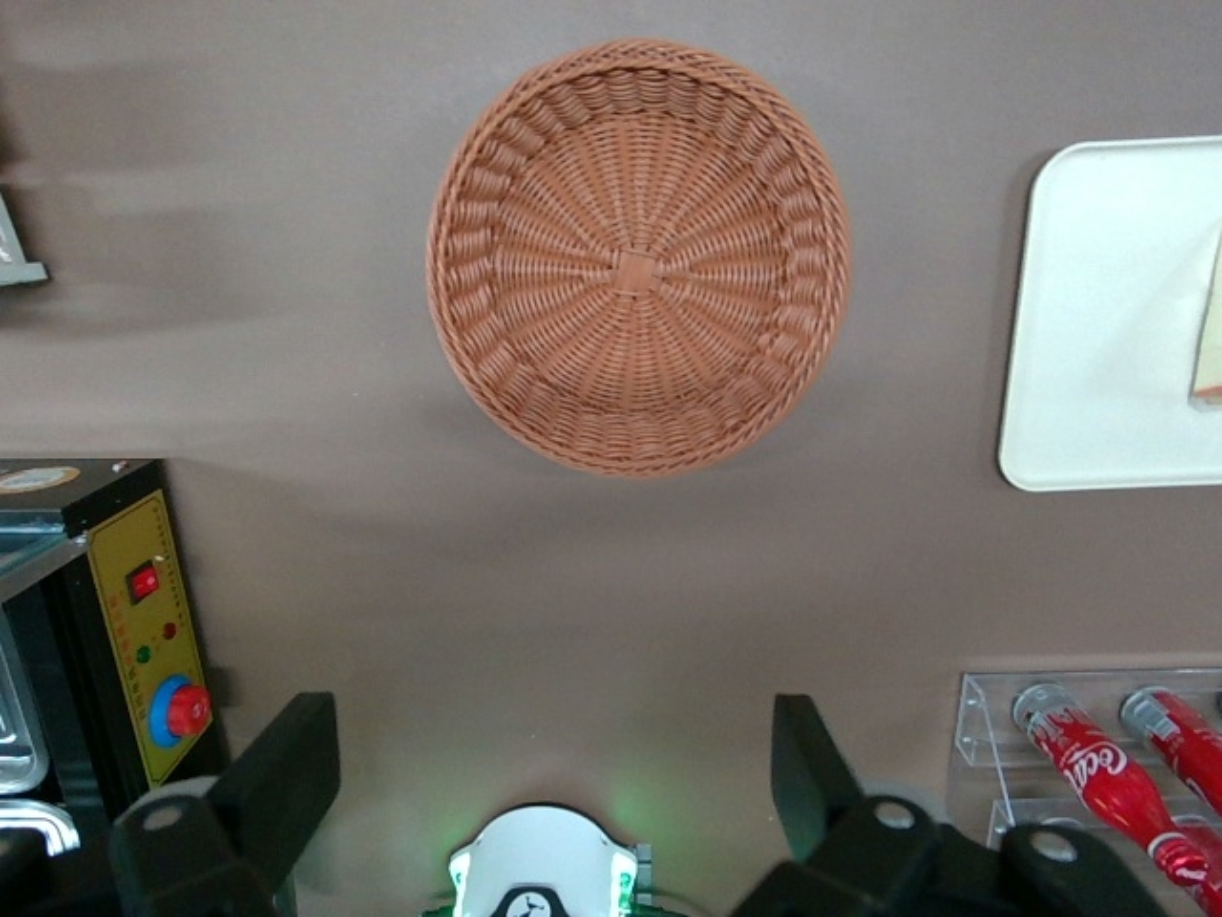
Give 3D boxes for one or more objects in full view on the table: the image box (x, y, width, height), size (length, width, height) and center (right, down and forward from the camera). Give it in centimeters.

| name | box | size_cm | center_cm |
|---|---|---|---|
| brown wicker basket | [428, 40, 422, 438] | [28.7, 28.5, 5.2] | [1.9, -13.4, 54.2] |

